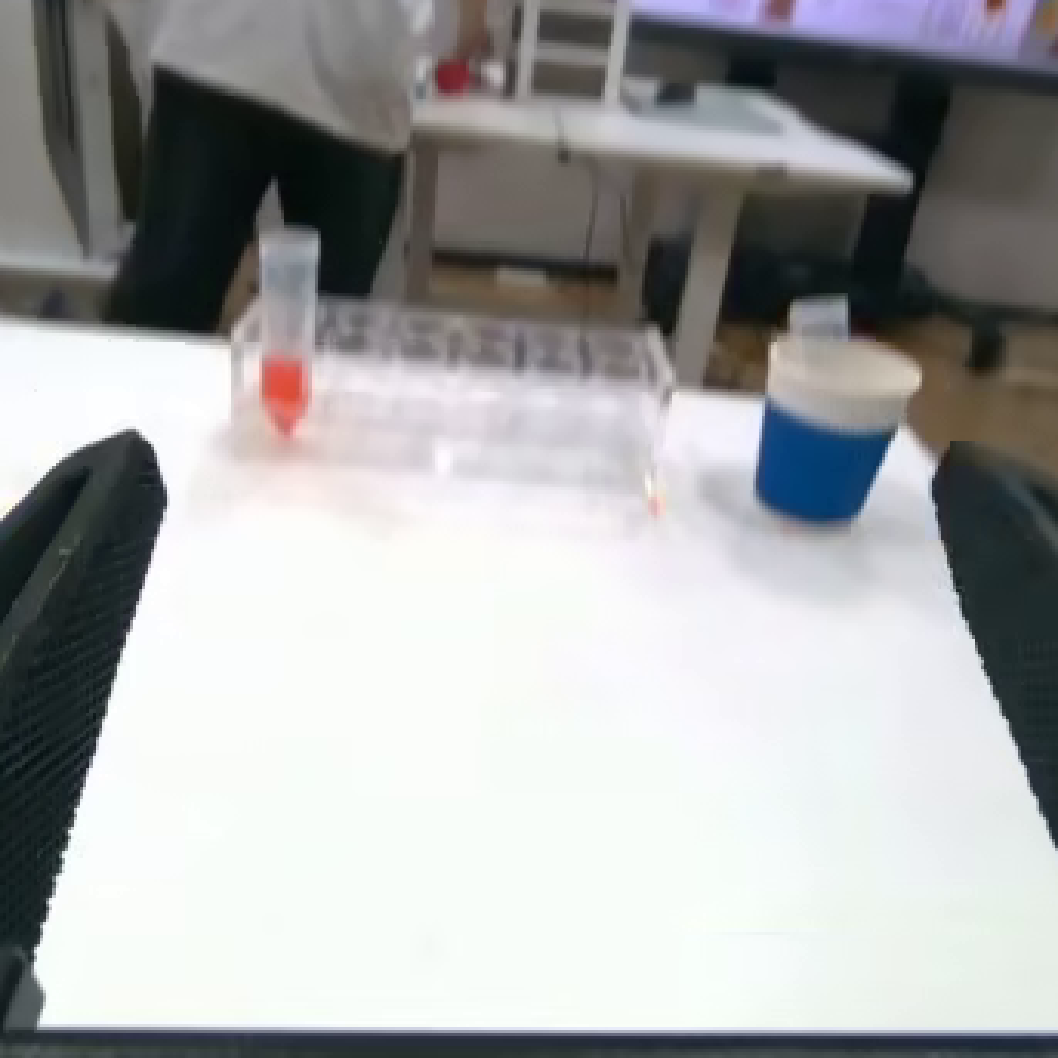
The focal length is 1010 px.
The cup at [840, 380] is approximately 65 mm in width.
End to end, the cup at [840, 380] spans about 99 mm.
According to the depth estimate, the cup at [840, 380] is 550 mm from the camera.
